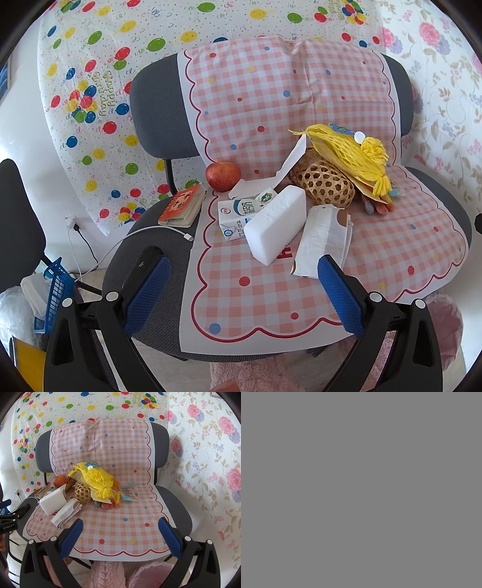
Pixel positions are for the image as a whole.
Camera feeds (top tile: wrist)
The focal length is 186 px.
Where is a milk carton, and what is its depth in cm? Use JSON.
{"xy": [241, 212], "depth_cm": 30.0}
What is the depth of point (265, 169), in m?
0.455
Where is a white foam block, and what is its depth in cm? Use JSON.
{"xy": [275, 220], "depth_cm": 22.3}
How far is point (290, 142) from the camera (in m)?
0.405
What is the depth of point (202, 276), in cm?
25.6
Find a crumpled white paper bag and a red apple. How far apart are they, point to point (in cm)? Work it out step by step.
Crumpled white paper bag: pixel (323, 239), depth ≈ 24.3 cm
Red apple: pixel (223, 175), depth ≈ 40.5 cm
Difference in the image plane ≈ 19.5 cm
Depth difference = 40.5 − 24.3 = 16.2 cm
Distance = √(difference in the image plane² + depth difference²) = √(19.5² + 16.2²) = 25.4 cm
